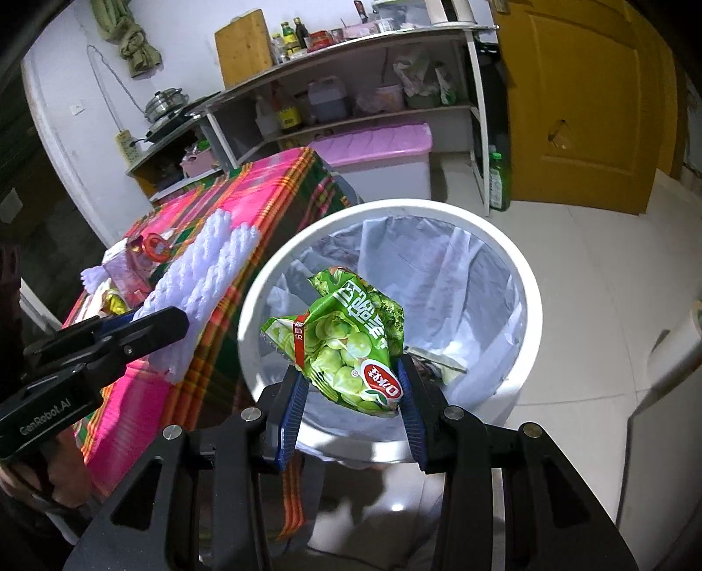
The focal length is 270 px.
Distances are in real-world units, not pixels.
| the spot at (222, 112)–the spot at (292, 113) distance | 0.329 m |
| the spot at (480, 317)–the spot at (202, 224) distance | 0.386 m |
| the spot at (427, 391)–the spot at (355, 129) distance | 1.251 m |
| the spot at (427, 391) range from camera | 0.090 m |
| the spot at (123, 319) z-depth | 0.121 m |
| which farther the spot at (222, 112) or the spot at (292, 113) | The spot at (292, 113) |
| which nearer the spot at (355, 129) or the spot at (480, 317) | The spot at (480, 317) |
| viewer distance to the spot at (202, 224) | 0.341 m |
